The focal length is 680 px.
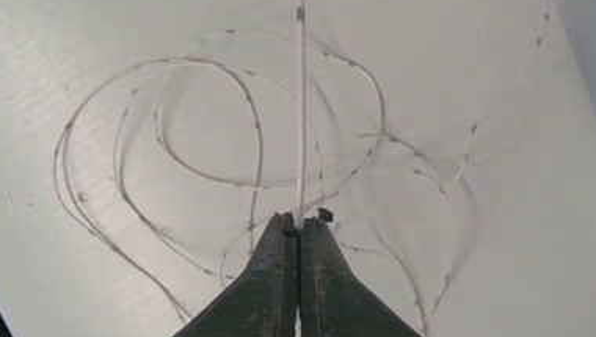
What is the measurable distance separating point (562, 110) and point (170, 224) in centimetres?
19.9

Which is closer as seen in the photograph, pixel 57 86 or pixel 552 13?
pixel 552 13

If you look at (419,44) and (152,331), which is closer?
(419,44)

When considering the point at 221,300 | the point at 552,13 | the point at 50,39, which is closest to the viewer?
the point at 221,300

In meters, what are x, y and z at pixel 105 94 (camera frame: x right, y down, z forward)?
(-0.097, -0.037, 0.343)

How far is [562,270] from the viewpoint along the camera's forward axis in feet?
1.056

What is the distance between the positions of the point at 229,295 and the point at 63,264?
275 millimetres

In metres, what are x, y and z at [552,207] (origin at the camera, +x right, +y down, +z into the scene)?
(0.122, 0.019, 0.321)

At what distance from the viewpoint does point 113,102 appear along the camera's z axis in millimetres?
342

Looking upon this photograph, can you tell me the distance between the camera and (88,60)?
1.124ft

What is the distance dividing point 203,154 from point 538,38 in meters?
0.172

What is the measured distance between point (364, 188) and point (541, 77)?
9.9 cm

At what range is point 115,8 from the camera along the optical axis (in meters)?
0.340

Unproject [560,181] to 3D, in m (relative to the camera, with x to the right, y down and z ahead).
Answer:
(0.125, 0.006, 0.320)

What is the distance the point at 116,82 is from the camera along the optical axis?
1.121 ft

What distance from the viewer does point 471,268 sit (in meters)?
0.327

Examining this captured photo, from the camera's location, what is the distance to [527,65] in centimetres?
31.9

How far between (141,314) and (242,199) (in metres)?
0.079

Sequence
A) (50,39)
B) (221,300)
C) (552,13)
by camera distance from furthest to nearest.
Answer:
1. (50,39)
2. (552,13)
3. (221,300)

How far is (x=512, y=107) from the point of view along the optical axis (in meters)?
0.320

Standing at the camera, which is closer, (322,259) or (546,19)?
(322,259)

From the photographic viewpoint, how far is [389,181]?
329 mm

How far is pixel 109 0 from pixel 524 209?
0.229m
